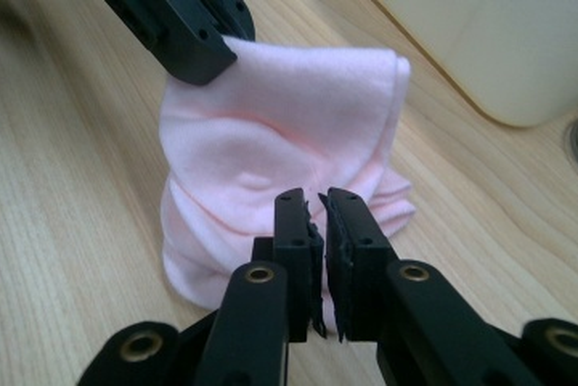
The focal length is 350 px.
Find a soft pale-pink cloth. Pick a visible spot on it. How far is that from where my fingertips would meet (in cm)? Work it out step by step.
Where the fingertips would meet: pixel (314, 213), depth ≈ 11.2 cm
Soft pale-pink cloth: pixel (286, 126), depth ≈ 10.4 cm
Forward = object depth - fingertip depth = 10.4 - 11.2 = -0.8 cm
Right of the fingertips ≈ -0.9 cm
Down from the fingertips ≈ -2.6 cm
Distance = √(forward² + right² + down²) = √((-0.8)² + (-0.9)² + (-2.6)²) = 2.9 cm
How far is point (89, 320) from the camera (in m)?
0.116
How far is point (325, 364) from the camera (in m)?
0.120
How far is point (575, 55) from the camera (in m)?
0.144
